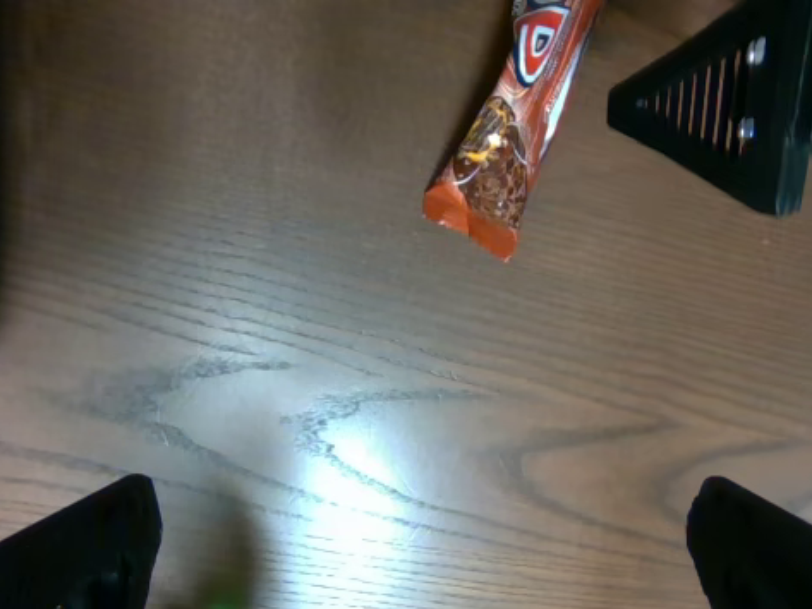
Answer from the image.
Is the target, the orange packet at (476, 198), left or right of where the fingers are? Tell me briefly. Right, no doubt.
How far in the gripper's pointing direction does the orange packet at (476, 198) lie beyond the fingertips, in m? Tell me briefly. That'd be 0.18 m.
